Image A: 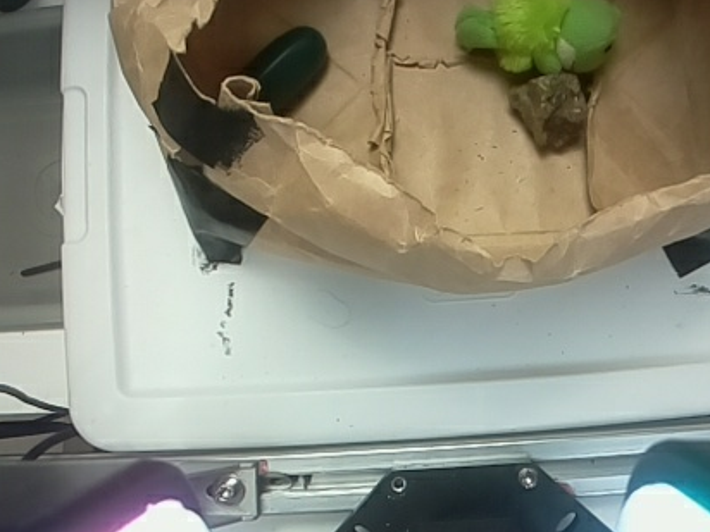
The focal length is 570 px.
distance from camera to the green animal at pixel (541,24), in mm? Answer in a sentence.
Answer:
The camera is 253 mm from the green animal at pixel (541,24).
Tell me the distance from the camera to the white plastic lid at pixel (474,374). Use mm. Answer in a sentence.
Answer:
I'd estimate 269 mm.
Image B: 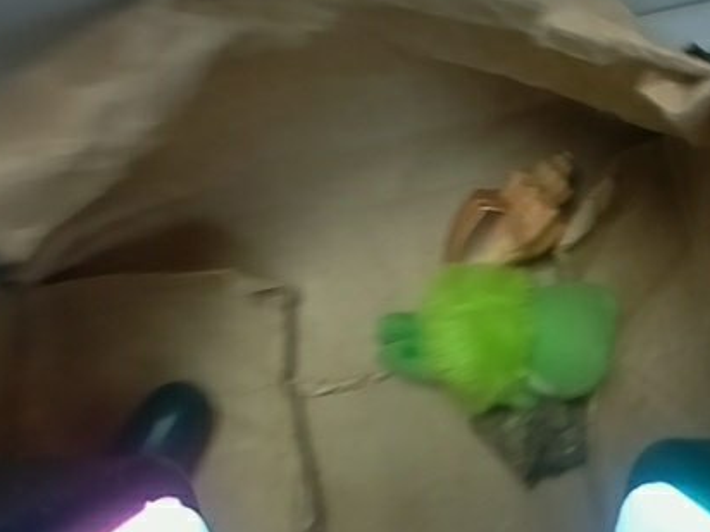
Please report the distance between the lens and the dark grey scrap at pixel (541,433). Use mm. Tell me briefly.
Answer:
About 174 mm.
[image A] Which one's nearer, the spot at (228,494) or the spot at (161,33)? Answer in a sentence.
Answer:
The spot at (161,33) is closer to the camera.
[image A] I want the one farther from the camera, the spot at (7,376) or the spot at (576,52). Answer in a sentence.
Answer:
That's the spot at (7,376).
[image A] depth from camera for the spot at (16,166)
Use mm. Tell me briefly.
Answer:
Looks like 344 mm.
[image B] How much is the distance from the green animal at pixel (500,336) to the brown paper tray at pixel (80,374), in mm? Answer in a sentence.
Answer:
The distance is about 153 mm.
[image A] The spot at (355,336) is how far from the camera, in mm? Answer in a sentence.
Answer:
It's roughly 277 mm from the lens.
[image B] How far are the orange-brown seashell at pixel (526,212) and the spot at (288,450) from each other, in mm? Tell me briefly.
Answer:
Looks like 117 mm.
